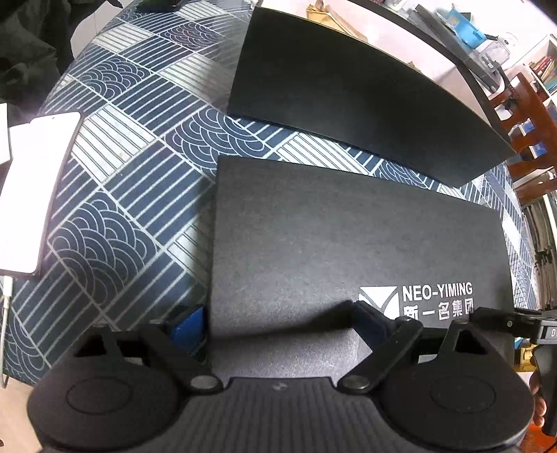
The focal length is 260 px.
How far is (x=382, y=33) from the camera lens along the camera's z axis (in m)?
0.255

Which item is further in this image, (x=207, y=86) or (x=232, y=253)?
(x=207, y=86)

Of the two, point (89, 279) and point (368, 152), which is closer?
point (89, 279)

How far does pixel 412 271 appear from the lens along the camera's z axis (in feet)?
0.552

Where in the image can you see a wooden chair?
[522, 115]

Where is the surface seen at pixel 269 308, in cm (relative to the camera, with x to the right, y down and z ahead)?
(-0.5, 3.4, 13.7)

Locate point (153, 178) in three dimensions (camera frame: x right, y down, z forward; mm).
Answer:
(-101, -53, 186)

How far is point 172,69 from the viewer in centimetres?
22.1

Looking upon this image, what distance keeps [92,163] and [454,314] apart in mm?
326

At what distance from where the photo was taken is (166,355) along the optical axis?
70mm

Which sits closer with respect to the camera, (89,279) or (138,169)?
(89,279)

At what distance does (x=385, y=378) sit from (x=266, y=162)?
140 millimetres

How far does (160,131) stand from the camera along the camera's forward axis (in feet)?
0.650

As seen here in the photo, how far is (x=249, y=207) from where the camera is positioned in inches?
5.92

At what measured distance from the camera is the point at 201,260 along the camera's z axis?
0.596ft

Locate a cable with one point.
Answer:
(7,302)

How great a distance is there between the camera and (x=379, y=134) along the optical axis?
0.228 metres

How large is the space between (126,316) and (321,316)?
0.130 metres

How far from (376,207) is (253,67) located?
14.2 centimetres
